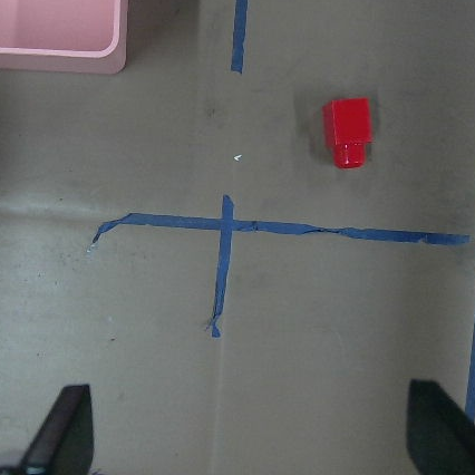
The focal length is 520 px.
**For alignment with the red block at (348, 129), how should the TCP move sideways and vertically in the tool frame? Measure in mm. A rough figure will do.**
right 102 mm, then up 91 mm

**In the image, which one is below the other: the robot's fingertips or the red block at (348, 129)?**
the robot's fingertips

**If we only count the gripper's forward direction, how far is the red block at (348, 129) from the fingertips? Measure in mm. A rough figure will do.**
279 mm

